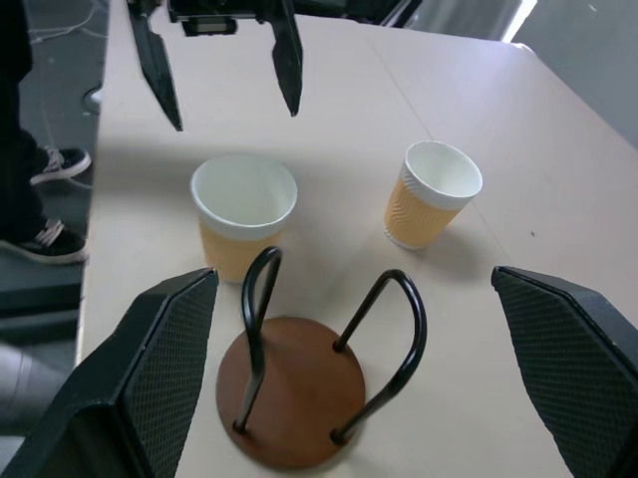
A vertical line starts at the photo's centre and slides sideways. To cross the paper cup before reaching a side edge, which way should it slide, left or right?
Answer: right
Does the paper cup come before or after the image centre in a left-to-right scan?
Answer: after
